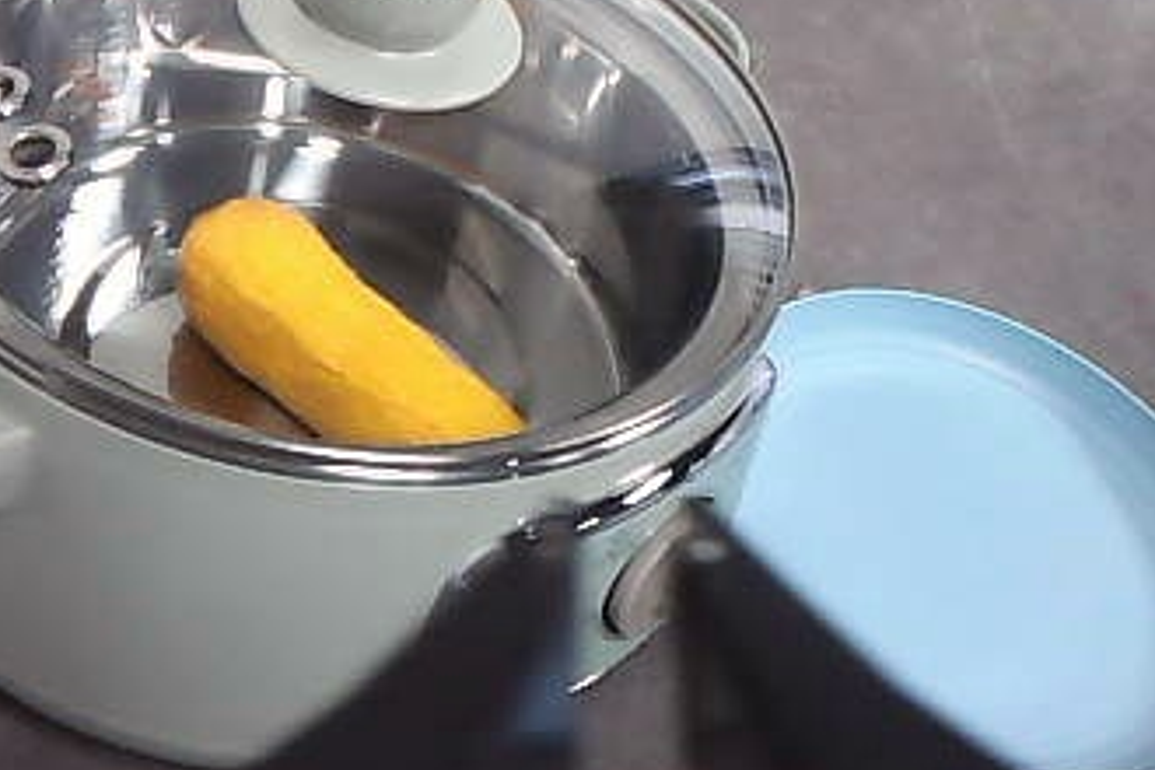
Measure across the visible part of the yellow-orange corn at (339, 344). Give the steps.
Actual span ≈ 3.9 cm
Edge pixels: (284, 408), (384, 295)
Span in the image = √((384 − 284)² + (408 − 295)²) = 151 px
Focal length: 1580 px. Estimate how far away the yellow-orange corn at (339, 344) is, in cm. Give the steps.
Depth = focal length × actual span ÷ span in the image = 1580 × 3.9 ÷ 151 = 40.8 cm
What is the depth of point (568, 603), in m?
0.122
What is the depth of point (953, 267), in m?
0.659
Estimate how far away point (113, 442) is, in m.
0.323
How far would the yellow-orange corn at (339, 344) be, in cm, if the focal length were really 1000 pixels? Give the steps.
Depth = focal length × actual span ÷ span in the image = 1000 × 3.9 ÷ 151 = 25.8 cm
